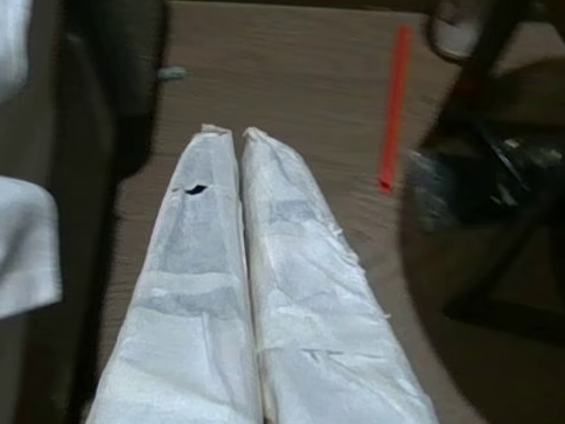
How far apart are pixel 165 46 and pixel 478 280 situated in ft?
1.575

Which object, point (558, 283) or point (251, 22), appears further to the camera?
point (251, 22)

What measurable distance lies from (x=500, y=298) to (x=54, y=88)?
0.532 metres

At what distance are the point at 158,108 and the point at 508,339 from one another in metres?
0.478

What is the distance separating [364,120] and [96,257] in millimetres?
361

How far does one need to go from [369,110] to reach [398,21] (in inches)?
5.64

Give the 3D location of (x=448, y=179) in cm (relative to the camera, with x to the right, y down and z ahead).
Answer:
(18.7, -3.7, 91.2)

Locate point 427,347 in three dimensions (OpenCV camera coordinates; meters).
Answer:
(0.148, 0.142, 0.828)

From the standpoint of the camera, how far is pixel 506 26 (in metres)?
0.787

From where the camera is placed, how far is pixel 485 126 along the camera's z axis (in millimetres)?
919

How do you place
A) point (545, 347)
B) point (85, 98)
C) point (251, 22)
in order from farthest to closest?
point (251, 22) > point (545, 347) > point (85, 98)

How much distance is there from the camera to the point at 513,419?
2.629ft

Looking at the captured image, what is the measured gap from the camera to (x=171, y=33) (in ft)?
3.221

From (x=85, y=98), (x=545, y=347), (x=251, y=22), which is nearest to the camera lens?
(x=85, y=98)

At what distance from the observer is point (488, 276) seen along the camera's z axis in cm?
77.9

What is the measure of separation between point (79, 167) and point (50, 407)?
0.203m

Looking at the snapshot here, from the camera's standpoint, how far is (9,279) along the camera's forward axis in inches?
11.34

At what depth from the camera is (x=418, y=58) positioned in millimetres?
992

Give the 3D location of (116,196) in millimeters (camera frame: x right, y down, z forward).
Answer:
(-199, -17, 884)

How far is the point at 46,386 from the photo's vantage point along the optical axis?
58.1cm

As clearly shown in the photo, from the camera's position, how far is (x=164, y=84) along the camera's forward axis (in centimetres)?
95.0
